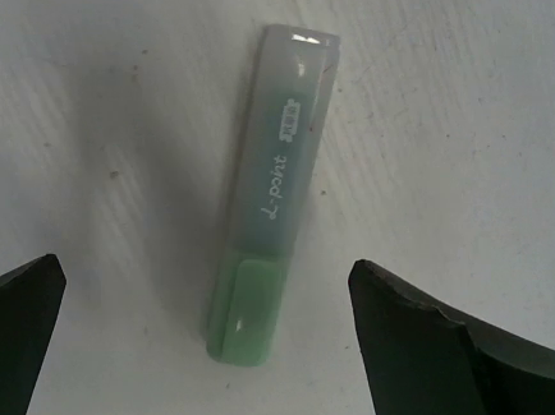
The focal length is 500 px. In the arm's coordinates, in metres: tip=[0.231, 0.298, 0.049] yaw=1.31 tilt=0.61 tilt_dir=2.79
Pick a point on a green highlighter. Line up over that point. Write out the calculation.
Green highlighter: at (299, 58)
Where the gripper would land: (202, 237)
Error right in the image ≈ 0.031 m
Error up in the image ≈ 0.061 m
Image right, in the arm's axes = (cos(yaw), sin(yaw)) = (cos(1.31), sin(1.31)) = (0.258, 0.966)
Image up, in the arm's axes = (-sin(yaw), cos(yaw)) = (-0.966, 0.258)
Move = error right * image right + error up * image up = 0.031 * (0.258, 0.966) + 0.061 * (-0.966, 0.258) = (-0.051, 0.046) m
Goal = tip + move = (0.231, 0.298) + (-0.051, 0.046) = (0.180, 0.344) m
Length of the move = sqrt((-0.051)^2 + 0.046^2) = 0.069 m
Lined up before the move (within 0.02 m)? 0.069 >= 0.02, so no
